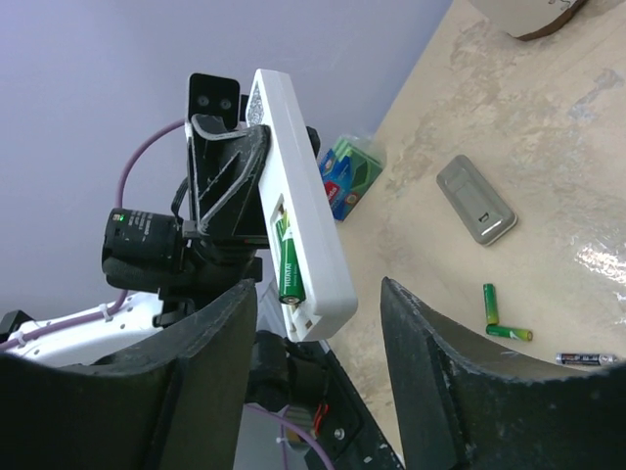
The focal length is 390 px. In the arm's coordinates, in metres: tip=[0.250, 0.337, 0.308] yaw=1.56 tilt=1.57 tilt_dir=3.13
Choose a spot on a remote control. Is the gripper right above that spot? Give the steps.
Remote control: pixel (304, 216)
Going straight down, the gripper lands at: (317, 287)
Gap right in the picture ≈ 0.004 m
Gap up in the picture ≈ 0.029 m
Picture right, in the arm's axes = (cos(yaw), sin(yaw)) = (cos(1.56), sin(1.56)) = (0.011, 1.000)
Picture up, in the arm's axes = (-sin(yaw), cos(yaw)) = (-1.000, 0.011)
Move = gap right × picture right + gap up × picture up = 0.004 × (0.011, 1.000) + 0.029 × (-1.000, 0.011) = (-0.029, 0.004) m
Target = tip + move = (0.250, 0.337) + (-0.029, 0.004) = (0.221, 0.341) m
Length of the move = √((-0.029)² + 0.004²) = 0.029 m
Lined up (within 0.02 m)? 0.029 ≥ 0.02, so no
